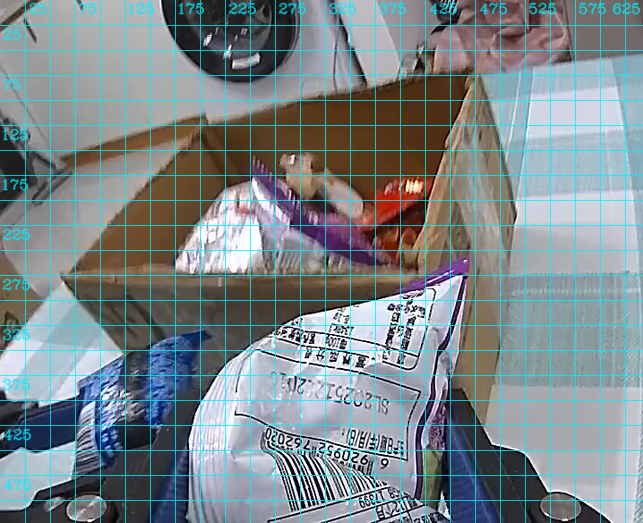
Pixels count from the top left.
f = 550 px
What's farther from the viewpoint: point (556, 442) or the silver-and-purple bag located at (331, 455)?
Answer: point (556, 442)
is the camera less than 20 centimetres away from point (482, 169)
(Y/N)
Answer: N.
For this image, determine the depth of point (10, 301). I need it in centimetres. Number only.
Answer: 165.5
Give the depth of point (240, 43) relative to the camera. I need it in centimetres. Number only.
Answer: 195.5
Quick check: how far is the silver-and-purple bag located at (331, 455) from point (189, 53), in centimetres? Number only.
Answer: 215.1
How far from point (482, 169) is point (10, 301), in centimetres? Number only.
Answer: 180.3
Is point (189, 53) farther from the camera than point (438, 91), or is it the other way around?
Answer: point (189, 53)
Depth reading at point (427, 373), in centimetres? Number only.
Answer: 10.5
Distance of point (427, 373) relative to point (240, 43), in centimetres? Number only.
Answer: 206.1
